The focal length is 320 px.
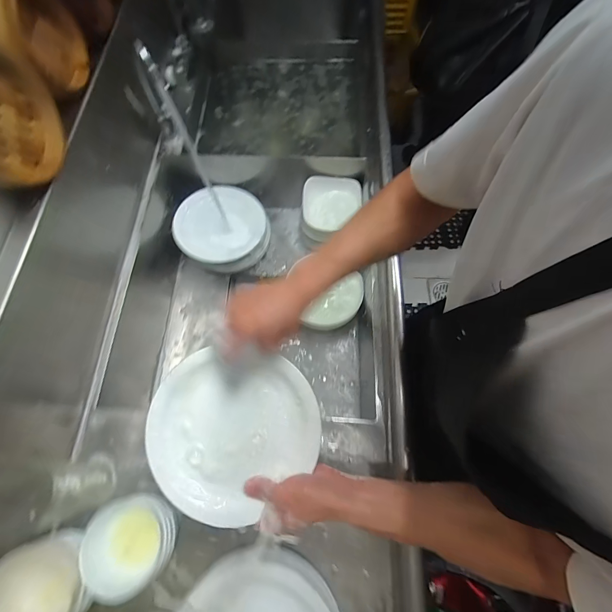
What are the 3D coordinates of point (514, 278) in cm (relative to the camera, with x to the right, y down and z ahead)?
(15.1, -2.0, 23.3)

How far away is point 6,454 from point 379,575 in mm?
600

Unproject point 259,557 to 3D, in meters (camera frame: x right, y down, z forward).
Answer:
(-0.066, 0.355, 0.455)

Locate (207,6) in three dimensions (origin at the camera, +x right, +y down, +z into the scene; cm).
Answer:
(-33.5, -102.2, 110.0)

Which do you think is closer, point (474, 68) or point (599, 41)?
point (599, 41)

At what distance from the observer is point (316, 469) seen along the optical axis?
42.1 centimetres

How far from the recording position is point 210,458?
43.5 centimetres

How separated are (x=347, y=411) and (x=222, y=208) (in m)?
0.58

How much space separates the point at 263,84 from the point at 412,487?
1.13 meters

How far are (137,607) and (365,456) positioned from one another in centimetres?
39.4

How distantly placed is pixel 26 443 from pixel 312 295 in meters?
0.52

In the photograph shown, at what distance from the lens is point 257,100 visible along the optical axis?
965 mm

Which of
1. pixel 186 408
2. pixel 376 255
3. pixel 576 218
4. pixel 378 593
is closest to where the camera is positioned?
pixel 576 218

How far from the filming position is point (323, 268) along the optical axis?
37.8 centimetres

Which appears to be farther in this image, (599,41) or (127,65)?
(127,65)

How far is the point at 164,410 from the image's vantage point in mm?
436

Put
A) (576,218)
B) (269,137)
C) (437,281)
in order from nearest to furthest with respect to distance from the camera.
(576,218), (269,137), (437,281)

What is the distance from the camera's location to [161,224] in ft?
2.70

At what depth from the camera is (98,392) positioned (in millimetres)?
599

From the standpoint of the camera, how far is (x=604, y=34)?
141 millimetres

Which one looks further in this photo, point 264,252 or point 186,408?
point 264,252

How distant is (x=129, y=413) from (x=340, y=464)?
39.9cm

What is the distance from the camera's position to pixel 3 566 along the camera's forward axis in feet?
1.39
